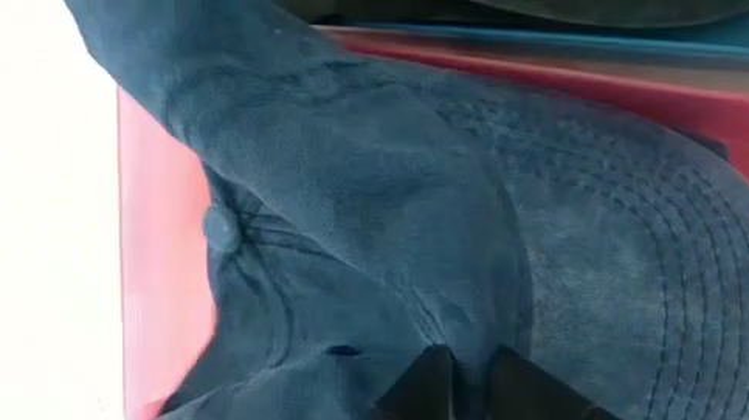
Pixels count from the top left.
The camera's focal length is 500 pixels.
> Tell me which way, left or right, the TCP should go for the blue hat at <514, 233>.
Right, judging by the image.
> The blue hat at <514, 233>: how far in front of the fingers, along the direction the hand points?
Something like 0.015 m.
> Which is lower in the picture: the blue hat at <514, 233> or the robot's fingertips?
The robot's fingertips are lower in the picture.
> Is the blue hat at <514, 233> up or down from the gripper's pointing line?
Move the gripper up.
